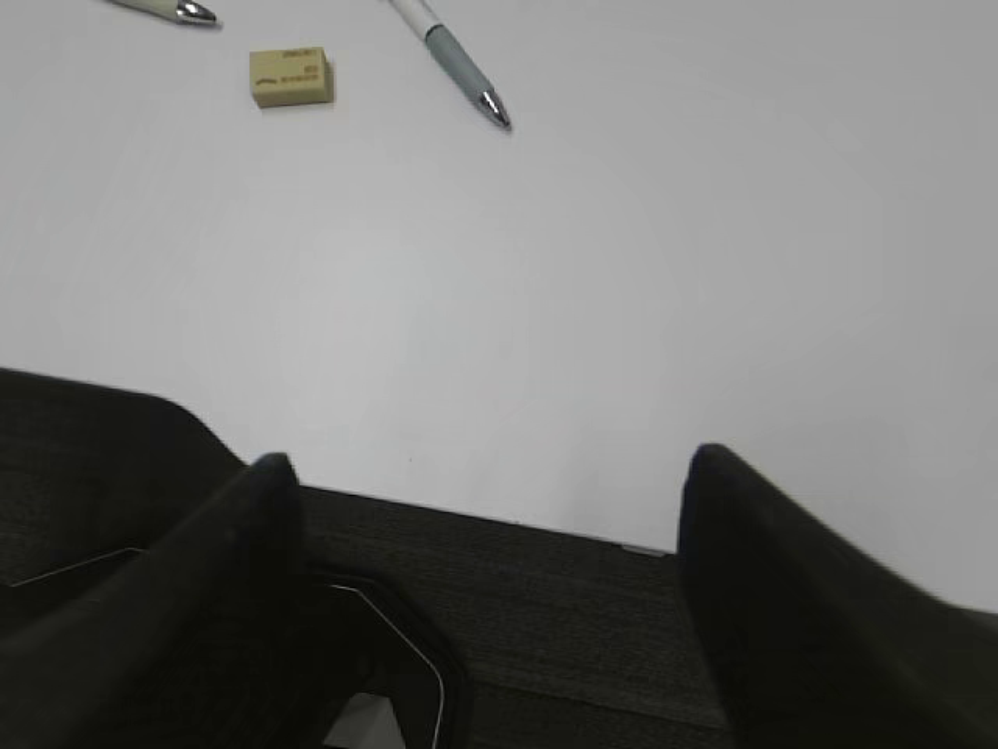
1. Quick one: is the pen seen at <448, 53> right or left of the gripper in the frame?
left
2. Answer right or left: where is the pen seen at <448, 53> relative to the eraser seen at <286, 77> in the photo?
right
